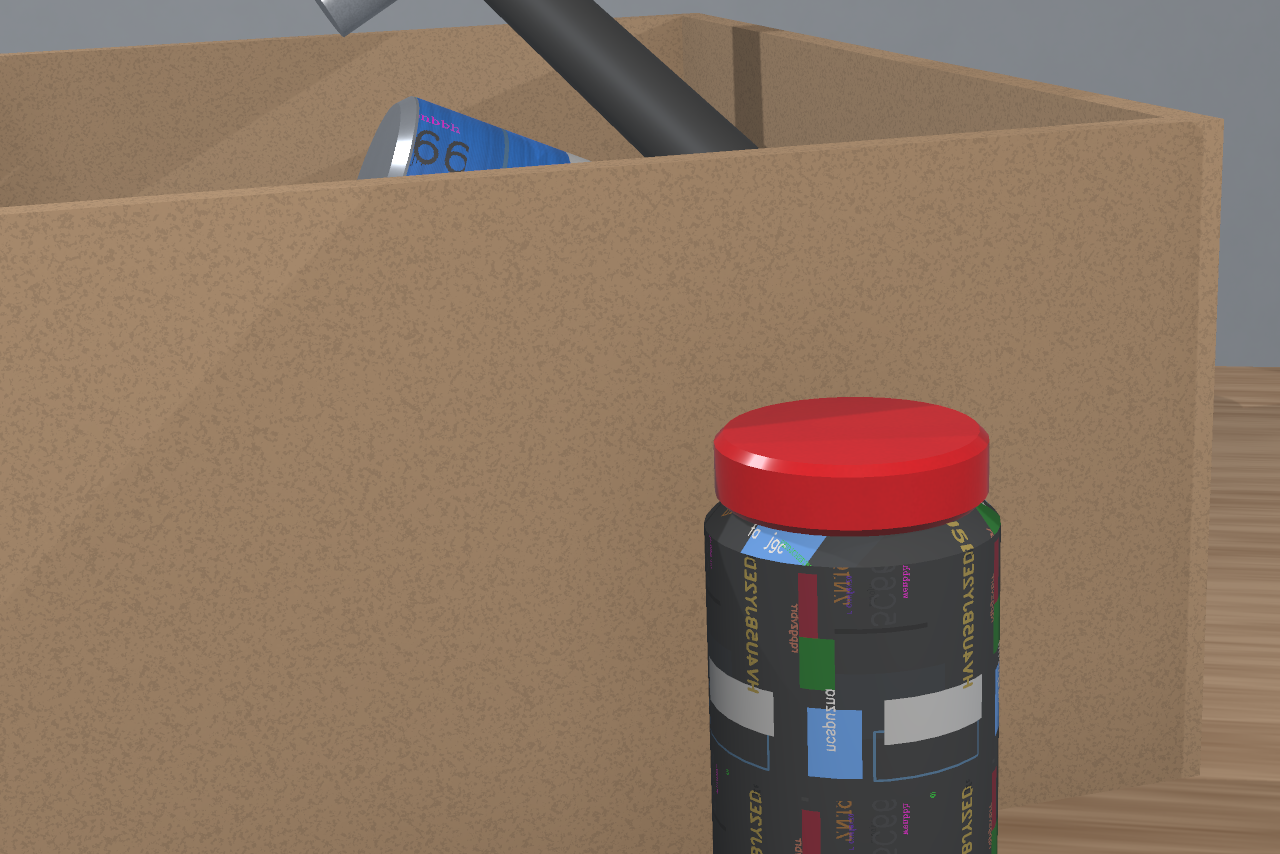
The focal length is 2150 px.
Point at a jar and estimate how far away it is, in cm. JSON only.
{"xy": [853, 631], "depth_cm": 43.1}
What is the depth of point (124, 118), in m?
0.817
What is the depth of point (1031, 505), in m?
0.522
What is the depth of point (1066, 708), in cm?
54.0
